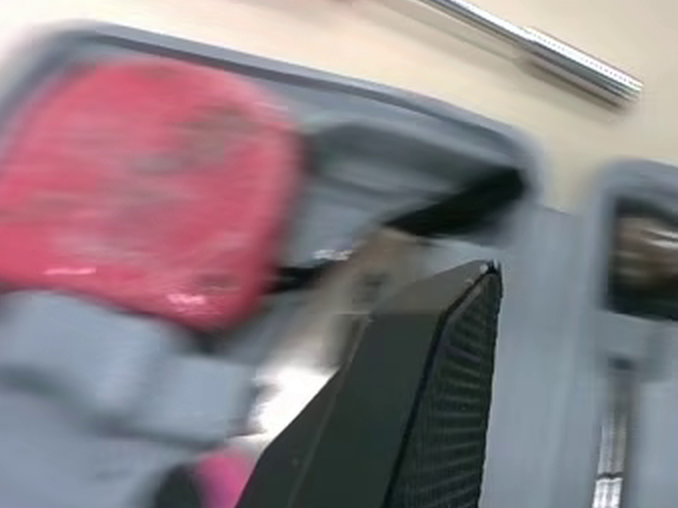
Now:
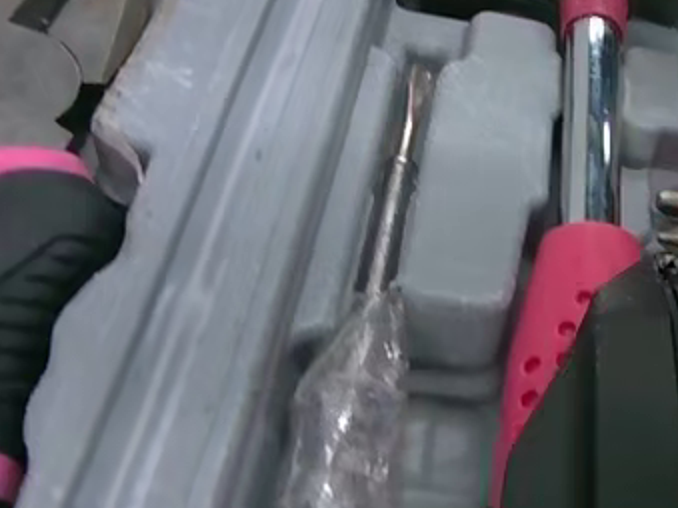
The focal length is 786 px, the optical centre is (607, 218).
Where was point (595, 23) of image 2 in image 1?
out of view
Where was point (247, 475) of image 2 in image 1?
out of view
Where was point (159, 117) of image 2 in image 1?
hidden
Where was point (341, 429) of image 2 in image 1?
out of view
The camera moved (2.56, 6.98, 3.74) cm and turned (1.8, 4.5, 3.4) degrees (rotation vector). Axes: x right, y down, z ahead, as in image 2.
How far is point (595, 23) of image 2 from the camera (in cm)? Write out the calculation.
Same point in image 1: out of view, so can't triangulate
Estimated depth ≈ 14.0 cm
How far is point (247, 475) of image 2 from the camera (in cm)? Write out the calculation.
Same point in image 1: out of view, so can't triangulate
Estimated depth ≈ 8.7 cm
